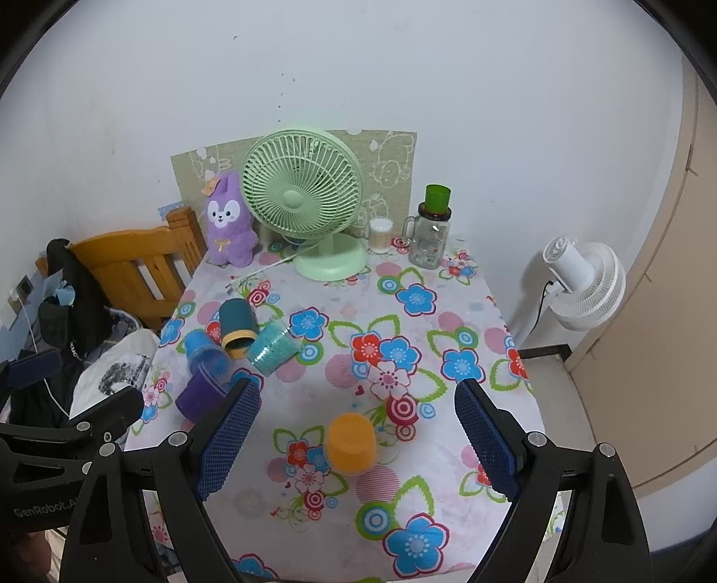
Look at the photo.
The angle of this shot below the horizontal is 43 degrees.
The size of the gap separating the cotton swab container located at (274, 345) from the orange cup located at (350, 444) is 15.1 centimetres.
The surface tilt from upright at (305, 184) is 3 degrees.
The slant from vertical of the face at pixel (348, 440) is 89 degrees.
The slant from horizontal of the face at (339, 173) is 80 degrees.
